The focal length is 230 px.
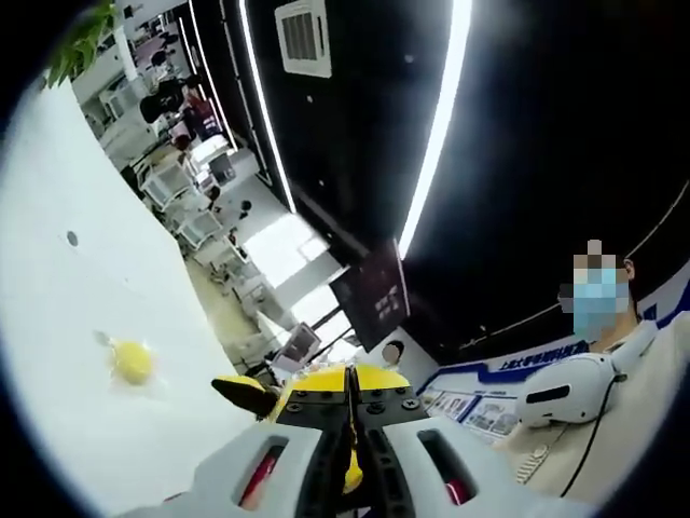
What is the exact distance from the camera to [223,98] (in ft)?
14.957

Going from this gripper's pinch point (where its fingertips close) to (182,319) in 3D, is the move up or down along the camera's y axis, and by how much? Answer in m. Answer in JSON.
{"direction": "down", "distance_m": 0.154}

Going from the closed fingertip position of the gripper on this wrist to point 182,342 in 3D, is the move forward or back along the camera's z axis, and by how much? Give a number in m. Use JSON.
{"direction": "forward", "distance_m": 0.391}

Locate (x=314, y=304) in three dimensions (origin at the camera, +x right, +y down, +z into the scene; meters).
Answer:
(-0.786, 1.023, 5.074)

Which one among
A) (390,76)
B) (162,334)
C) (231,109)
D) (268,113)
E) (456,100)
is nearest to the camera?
(162,334)

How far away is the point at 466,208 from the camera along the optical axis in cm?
212.2

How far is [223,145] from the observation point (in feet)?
16.662

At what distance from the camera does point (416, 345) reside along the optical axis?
4527 millimetres

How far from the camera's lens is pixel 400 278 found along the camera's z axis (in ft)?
3.647

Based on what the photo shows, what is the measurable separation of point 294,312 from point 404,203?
11.270ft

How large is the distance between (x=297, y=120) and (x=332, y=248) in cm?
320.5

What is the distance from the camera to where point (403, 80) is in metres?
1.580

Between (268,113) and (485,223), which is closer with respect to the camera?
(485,223)

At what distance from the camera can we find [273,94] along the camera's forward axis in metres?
3.022

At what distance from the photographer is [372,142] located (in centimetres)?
247.7

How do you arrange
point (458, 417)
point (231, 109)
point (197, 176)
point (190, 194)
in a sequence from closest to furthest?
point (458, 417) → point (190, 194) → point (197, 176) → point (231, 109)

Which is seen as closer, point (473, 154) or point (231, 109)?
point (473, 154)

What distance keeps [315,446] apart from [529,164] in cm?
207.4

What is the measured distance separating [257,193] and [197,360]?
6.384m

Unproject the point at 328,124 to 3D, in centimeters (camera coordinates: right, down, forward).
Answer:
(-28.5, -185.2, 274.7)

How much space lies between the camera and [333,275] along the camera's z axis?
17.909 ft

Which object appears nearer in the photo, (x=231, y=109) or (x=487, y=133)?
(x=487, y=133)

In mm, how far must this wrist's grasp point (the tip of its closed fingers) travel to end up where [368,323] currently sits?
1028

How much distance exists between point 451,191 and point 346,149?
155.1 centimetres

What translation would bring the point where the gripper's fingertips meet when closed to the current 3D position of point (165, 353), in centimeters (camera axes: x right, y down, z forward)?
(-45.6, 18.4, 27.2)

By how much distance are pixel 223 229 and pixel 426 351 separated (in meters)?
4.601

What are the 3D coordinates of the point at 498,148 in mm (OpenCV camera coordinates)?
(1242, -922, 1432)
